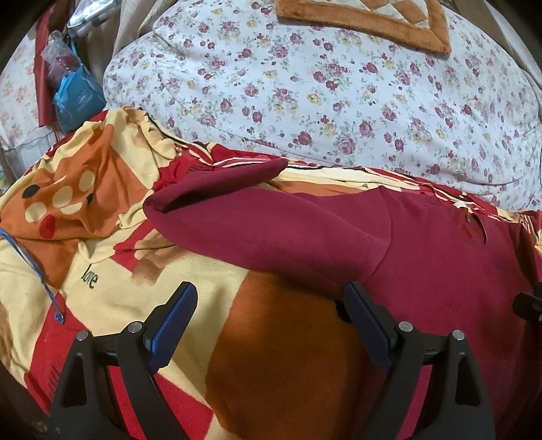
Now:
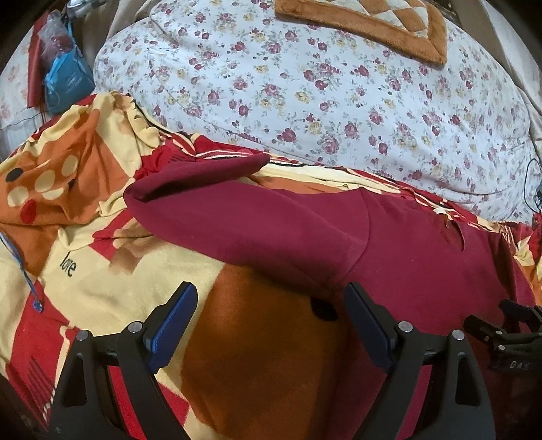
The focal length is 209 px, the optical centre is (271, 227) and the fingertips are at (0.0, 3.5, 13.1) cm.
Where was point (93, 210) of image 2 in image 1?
[113, 222]
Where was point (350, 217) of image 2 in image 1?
[371, 217]
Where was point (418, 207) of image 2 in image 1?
[438, 202]
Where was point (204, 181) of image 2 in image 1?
[224, 189]
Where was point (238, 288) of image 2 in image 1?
[263, 295]
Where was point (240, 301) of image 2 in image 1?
[265, 307]
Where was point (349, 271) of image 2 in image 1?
[373, 272]
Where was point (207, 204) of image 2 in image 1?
[228, 212]
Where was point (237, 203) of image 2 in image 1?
[257, 210]
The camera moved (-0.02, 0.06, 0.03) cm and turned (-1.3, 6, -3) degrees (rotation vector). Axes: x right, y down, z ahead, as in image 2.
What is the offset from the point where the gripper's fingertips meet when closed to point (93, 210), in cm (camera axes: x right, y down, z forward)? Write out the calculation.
Match in image 1: (113, 222)
Lens distortion: too large to triangulate
Estimated depth: about 21.1 cm
Right of the camera: about -24.6 cm
Down from the camera: about -2.4 cm
From the fingertips = (right, down, depth) - fingertips = (-24.6, -2.4, 21.1) - (0.0, 3.5, 13.1) = (-24.6, -5.9, 8.0) cm
Is that point where the fingertips would close? no
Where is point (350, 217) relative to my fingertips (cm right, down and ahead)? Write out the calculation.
Match in image 1: (371, 217)
Lens distortion: small
Without the rotation = (371, 217) rotated by (1.3, -6, 3) degrees = (346, 217)
Shift in x = 346 - 350 = -4 px, too small to triangulate
Estimated depth: about 21.2 cm
Right of the camera: about 8.4 cm
Down from the camera: about -1.0 cm
From the fingertips = (right, down, depth) - fingertips = (8.4, -1.0, 21.2) - (0.0, 3.5, 13.1) = (8.4, -4.5, 8.1) cm
Is that point where the fingertips would close? no
